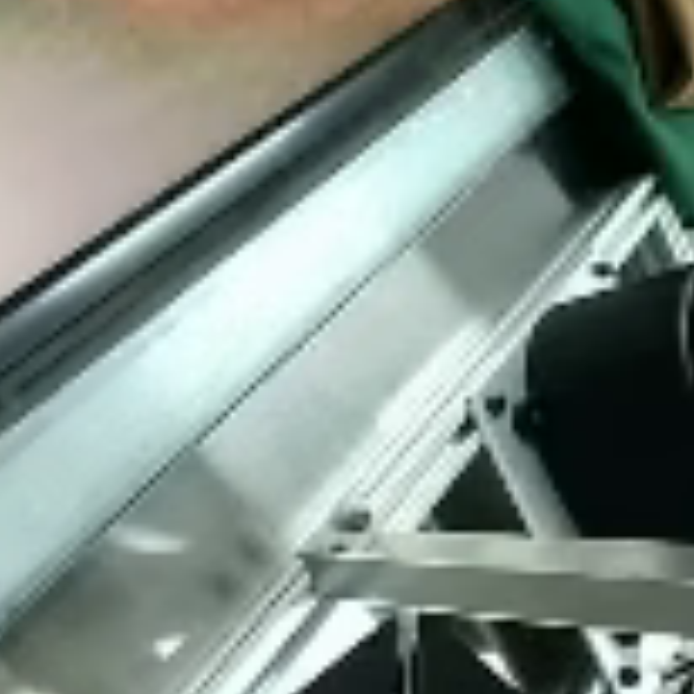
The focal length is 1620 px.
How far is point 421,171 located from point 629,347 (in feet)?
0.36

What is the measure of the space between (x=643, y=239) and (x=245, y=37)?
0.889 feet

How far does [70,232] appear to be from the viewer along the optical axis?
0.50m

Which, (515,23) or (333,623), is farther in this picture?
(515,23)

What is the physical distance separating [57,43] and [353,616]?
0.20m

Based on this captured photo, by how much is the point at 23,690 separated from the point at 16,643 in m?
0.01

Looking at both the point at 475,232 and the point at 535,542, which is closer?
the point at 535,542

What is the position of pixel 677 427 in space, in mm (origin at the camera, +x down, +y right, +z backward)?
(31, 125, -608)

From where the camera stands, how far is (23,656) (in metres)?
0.43

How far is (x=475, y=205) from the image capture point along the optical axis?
0.69m

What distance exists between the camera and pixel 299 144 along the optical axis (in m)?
0.60

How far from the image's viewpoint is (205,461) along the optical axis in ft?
1.68

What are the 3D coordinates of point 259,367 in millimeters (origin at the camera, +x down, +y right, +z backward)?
(7, -29, -542)

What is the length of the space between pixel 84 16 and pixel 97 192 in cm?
5.7

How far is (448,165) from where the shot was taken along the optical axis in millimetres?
673

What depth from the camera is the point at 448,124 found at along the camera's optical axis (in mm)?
680

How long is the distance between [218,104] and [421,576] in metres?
0.19

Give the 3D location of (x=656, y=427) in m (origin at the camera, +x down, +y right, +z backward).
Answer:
(0.031, 0.118, -0.613)

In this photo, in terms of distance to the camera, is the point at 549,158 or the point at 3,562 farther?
the point at 549,158

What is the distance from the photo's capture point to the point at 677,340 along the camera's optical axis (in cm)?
60.4

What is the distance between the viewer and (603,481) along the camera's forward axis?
25.06 inches
